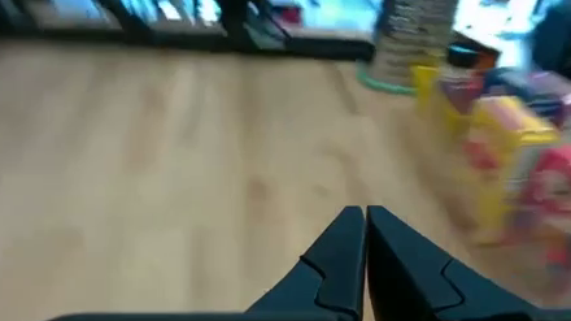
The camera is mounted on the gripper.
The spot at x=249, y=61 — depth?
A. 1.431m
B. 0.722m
B.
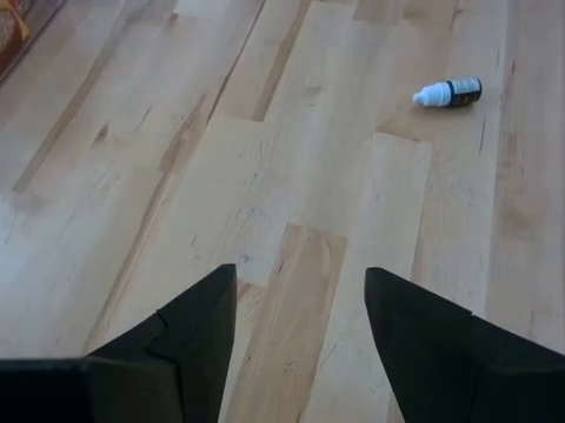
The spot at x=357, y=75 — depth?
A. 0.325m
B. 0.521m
A.
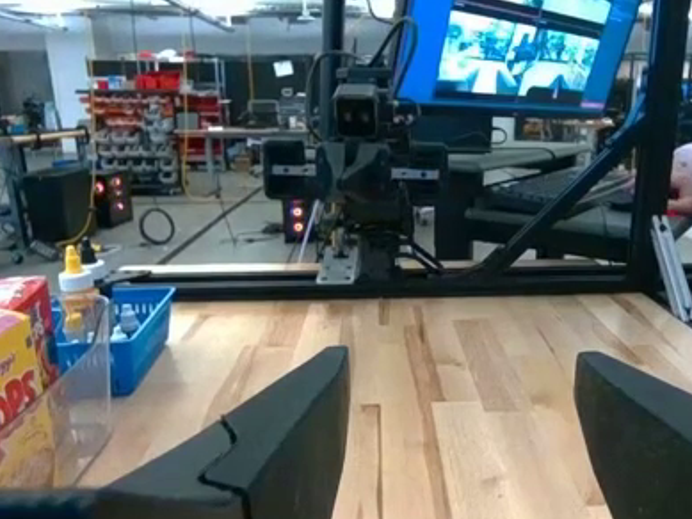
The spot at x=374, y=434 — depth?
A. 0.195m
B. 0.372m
B.
